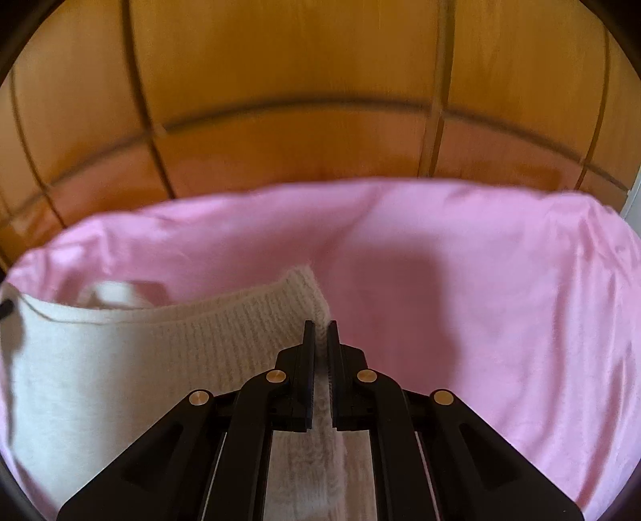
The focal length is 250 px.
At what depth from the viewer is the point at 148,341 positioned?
0.485 feet

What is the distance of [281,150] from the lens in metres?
0.291

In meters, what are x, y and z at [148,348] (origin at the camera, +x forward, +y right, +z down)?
(0.145, -0.129, 0.058)

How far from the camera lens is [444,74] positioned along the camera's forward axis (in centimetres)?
20.0

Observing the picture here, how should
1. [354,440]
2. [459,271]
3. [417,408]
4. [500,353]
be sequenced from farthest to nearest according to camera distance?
1. [459,271]
2. [500,353]
3. [354,440]
4. [417,408]

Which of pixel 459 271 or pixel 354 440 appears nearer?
pixel 354 440

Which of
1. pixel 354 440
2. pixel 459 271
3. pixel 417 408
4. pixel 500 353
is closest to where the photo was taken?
pixel 417 408

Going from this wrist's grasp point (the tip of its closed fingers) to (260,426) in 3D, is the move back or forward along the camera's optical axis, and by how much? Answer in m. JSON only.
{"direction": "back", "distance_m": 0.078}

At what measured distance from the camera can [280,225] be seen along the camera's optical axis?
29.4cm

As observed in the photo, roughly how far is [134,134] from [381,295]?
1.299ft

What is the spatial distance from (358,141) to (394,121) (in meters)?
0.053

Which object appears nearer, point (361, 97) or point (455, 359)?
point (455, 359)

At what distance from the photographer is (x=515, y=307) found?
0.201 m

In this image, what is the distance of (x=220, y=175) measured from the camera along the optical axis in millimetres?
314

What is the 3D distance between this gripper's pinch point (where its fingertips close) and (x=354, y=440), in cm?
7.5

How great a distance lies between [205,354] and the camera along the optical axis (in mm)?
141

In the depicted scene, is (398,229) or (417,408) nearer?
(417,408)

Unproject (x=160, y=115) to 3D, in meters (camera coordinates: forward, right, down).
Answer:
(0.233, -0.215, -0.206)

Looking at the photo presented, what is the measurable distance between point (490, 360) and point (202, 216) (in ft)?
1.278

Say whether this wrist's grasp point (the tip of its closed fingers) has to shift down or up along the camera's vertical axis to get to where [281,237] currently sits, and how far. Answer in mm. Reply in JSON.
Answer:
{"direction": "up", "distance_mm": 73}

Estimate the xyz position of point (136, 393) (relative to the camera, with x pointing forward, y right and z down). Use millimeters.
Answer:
(127, -136, 91)

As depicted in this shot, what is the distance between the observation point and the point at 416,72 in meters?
0.204

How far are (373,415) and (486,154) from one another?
0.367 metres

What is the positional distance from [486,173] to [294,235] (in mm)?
296

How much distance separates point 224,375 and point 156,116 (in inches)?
13.09

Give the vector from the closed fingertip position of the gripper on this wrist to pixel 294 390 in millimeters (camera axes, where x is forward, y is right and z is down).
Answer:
(-60, -9, 1)

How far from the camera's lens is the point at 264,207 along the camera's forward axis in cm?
31.5
